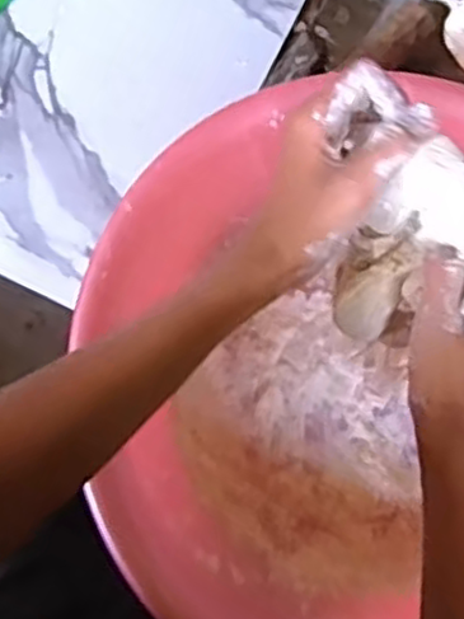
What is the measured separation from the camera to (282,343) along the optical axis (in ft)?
2.253

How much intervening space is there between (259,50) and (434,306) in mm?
353

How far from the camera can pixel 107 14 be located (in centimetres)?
72.8

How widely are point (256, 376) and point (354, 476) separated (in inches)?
4.15

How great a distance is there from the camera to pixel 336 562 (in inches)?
25.94

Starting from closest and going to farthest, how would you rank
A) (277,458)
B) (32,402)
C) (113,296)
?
(32,402) < (113,296) < (277,458)

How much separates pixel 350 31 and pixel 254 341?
0.957 ft

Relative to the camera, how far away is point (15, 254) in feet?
2.280

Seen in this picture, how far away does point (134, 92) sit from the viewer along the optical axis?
71.9 cm

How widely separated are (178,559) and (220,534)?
0.214 feet

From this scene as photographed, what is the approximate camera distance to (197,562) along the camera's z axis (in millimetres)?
592

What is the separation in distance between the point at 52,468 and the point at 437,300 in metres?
0.219

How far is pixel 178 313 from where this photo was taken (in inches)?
17.73

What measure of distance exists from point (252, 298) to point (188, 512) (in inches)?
9.15

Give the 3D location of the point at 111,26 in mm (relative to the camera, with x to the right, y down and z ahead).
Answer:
(-107, -250, 727)

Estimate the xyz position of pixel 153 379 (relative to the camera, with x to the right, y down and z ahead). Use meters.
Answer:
(-0.041, 0.035, 0.454)

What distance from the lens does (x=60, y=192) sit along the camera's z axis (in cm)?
70.2

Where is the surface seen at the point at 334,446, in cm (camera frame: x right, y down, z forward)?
(8.0, 10.3, 67.3)

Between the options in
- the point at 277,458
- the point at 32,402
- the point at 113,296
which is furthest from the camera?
the point at 277,458

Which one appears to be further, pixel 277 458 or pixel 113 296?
pixel 277 458

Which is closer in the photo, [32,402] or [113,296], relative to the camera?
[32,402]

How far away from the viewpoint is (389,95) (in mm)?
443
